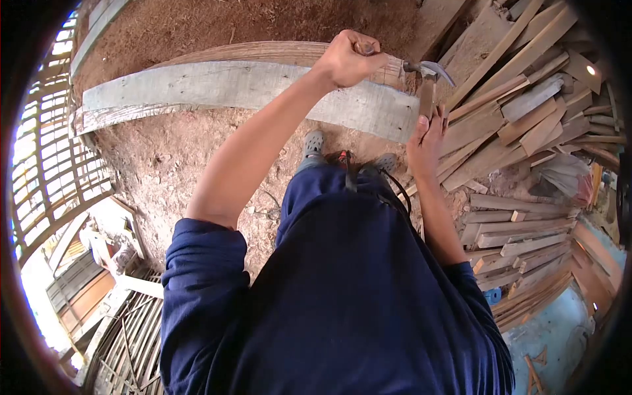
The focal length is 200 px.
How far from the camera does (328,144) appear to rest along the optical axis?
1.301m

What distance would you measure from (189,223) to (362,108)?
37.1cm

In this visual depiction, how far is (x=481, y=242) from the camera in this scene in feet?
4.557

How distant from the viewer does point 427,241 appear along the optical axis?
0.378 metres

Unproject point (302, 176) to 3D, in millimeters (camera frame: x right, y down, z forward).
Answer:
(-52, -55, 515)

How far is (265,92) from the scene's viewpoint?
1.260ft

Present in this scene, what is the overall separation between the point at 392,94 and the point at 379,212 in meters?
0.246

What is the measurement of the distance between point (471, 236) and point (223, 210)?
1979mm

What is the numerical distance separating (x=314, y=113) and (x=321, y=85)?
15.9 cm

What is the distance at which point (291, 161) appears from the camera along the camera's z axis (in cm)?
135.9

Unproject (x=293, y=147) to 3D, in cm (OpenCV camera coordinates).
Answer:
(-19.9, -33.0, 130.9)

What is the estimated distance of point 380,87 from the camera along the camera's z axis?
361 mm

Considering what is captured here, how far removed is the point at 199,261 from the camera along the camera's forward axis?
17.1 centimetres

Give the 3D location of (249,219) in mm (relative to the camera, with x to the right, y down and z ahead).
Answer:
(-587, 174, 1546)

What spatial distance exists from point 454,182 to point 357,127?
1.343 meters

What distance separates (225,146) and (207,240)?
12.3 centimetres

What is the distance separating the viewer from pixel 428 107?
316 mm

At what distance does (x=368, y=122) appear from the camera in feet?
1.305
